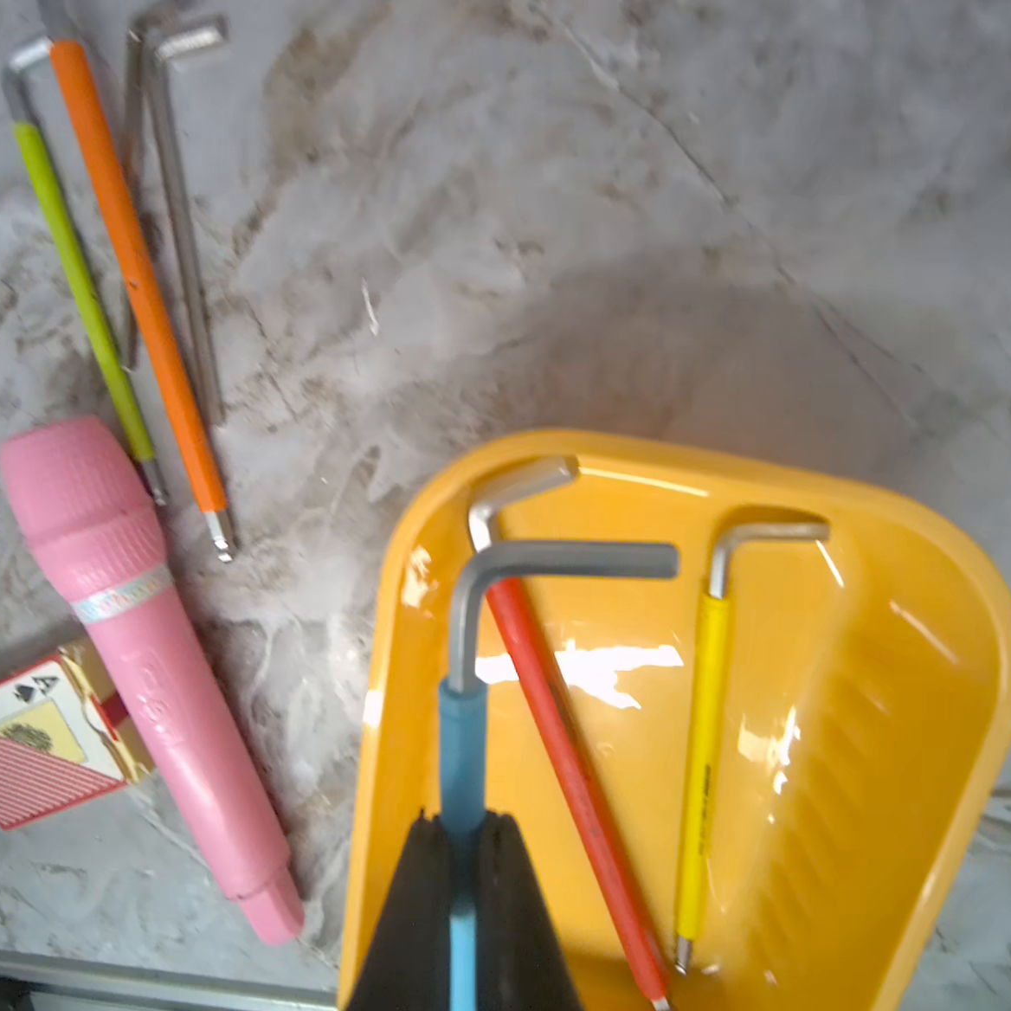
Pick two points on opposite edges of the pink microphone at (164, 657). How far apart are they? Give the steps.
Physical size ≈ 22.4 cm
Edge pixels: (38, 430), (301, 904)
Size in pixels = √((301 − 38)² + (904 − 430)²) = 542 px
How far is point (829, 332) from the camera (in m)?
0.19
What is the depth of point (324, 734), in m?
0.26
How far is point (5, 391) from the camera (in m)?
0.25
